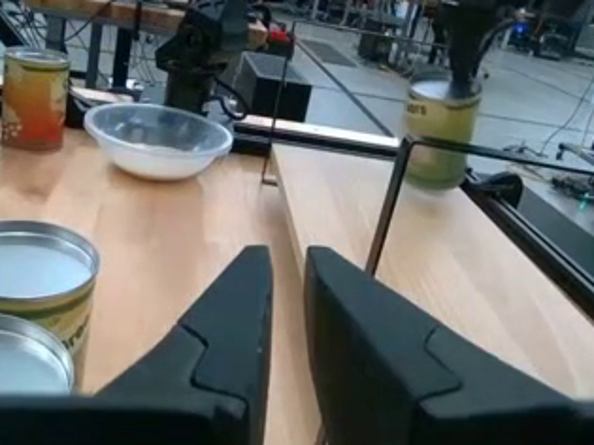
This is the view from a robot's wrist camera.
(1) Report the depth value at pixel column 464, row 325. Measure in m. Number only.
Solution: 0.409
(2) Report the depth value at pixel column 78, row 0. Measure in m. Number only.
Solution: 1.563
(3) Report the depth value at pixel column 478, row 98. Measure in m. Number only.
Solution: 0.571
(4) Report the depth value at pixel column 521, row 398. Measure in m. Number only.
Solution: 0.062
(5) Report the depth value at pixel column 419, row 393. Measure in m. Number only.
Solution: 0.063
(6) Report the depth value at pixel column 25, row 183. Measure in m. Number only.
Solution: 0.546
